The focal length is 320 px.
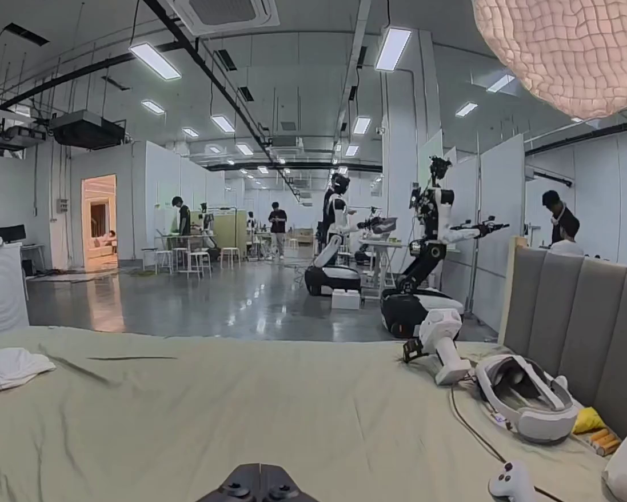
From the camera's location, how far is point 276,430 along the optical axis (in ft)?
1.63

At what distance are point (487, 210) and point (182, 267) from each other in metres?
5.04

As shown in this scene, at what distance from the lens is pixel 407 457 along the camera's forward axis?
0.44 metres

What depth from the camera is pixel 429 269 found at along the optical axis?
263.4cm

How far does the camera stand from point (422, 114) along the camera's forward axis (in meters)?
5.75

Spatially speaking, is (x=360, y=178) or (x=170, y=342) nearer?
(x=170, y=342)

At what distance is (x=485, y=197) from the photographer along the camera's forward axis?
3.04m

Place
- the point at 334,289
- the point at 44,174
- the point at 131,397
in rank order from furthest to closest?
the point at 44,174 → the point at 334,289 → the point at 131,397

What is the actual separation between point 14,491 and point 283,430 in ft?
1.50

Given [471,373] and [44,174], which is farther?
[44,174]

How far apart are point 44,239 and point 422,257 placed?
723.4cm

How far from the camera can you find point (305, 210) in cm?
697.7

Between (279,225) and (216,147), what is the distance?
8.447 ft

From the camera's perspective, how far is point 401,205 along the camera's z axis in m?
5.78

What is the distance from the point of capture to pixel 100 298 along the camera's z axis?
11.984 ft

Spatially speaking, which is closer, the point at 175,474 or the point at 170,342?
the point at 175,474

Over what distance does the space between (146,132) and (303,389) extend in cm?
785.4

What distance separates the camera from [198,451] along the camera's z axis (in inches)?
16.31

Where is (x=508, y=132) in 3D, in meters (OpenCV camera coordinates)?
(4.279, -2.763, 6.197)

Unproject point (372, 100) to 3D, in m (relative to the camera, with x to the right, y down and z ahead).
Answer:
(1.301, -3.181, 6.466)

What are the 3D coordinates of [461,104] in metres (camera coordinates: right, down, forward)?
(3.112, -3.152, 6.105)

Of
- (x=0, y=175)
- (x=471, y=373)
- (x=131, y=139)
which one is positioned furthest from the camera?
(x=131, y=139)

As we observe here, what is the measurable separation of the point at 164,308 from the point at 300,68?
17.946 ft
